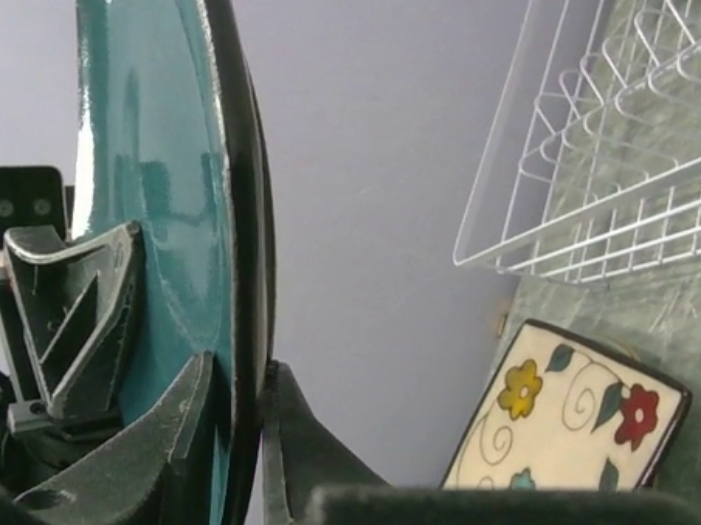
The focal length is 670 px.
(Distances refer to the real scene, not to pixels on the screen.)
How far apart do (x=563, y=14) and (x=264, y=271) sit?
78.7 centimetres

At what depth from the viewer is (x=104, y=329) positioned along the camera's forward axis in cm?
21.4

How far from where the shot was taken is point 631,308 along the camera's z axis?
526 millimetres

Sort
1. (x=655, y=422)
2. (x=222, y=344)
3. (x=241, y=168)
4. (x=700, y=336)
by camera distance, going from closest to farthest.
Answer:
(x=241, y=168) < (x=222, y=344) < (x=655, y=422) < (x=700, y=336)

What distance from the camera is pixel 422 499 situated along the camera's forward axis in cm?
3.3

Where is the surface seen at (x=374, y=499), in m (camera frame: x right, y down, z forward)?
(0.001, 0.012, 0.034)

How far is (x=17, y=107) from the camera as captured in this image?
2.187 ft

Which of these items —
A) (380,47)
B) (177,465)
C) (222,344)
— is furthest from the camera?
(380,47)

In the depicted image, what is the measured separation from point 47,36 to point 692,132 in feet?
1.981

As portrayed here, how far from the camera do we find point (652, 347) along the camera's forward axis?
0.487 metres

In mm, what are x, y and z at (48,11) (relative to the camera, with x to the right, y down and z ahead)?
(-316, -264, 679)

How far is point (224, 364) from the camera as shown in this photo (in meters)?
0.130

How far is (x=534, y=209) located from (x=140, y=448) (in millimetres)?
743

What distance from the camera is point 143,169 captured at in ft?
0.599

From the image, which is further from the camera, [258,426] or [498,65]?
[498,65]

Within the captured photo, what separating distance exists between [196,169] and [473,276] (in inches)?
25.54

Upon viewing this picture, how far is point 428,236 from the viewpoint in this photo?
30.02 inches

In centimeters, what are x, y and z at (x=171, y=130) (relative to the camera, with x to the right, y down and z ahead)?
(-4.3, -3.1, 15.6)

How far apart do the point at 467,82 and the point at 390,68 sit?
90 mm

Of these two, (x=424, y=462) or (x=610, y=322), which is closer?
(x=610, y=322)

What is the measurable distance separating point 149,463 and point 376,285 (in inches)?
26.13

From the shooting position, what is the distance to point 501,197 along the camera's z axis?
0.783m

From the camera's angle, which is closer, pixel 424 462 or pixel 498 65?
pixel 424 462
